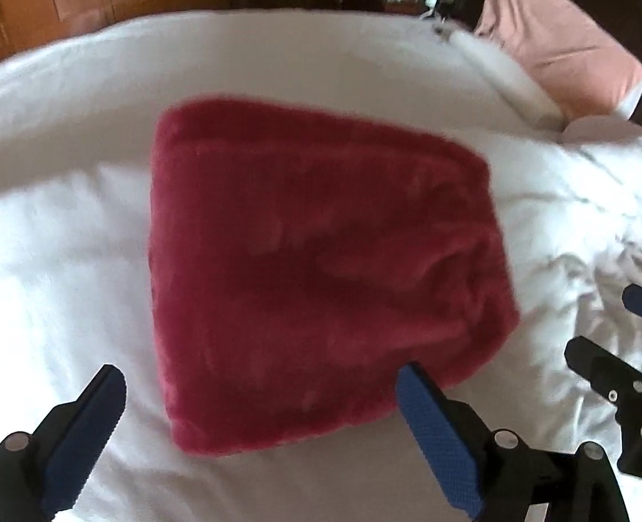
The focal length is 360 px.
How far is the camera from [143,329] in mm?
270

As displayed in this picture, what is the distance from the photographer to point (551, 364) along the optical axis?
0.344m

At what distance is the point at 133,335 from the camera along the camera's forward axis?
26.6cm

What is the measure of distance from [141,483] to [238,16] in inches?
48.43

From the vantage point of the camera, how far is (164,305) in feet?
0.699

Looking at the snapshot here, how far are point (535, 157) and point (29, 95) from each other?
1.111 m

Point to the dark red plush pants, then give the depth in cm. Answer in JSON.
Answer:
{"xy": [318, 260], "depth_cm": 25.9}

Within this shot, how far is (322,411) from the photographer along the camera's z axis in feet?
0.748

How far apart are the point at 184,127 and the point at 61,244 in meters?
0.184

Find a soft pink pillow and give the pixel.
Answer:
[558,42]

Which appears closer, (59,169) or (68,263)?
(68,263)

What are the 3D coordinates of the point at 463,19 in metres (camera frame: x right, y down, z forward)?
(0.652, -1.003, 1.169)

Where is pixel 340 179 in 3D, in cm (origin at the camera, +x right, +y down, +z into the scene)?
(1.6, -6.4, 27.5)

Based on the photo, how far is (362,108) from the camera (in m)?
0.694

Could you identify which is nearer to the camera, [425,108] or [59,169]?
[59,169]

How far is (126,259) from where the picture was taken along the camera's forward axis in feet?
0.960

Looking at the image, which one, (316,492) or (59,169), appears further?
(59,169)

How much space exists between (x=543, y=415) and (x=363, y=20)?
4.095ft

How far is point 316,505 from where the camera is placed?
0.760 ft
